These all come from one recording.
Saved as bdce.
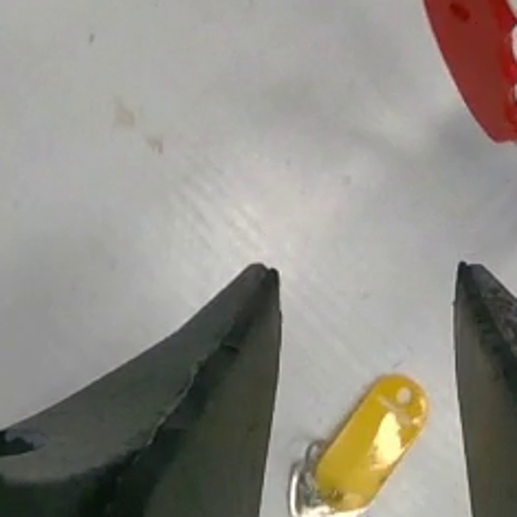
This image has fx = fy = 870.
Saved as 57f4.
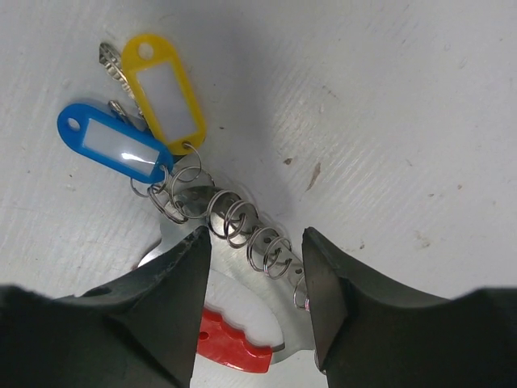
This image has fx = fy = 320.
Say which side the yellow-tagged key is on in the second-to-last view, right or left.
right
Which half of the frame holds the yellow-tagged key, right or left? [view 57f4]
left
